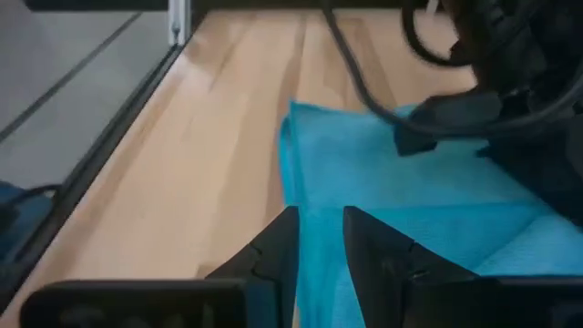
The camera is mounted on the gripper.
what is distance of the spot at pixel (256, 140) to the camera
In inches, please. 9.3
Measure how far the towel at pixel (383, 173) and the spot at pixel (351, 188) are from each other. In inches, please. 1.0
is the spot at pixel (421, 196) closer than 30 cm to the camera yes
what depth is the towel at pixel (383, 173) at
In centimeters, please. 20.3
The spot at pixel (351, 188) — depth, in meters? 0.196
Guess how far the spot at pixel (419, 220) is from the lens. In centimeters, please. 17.8
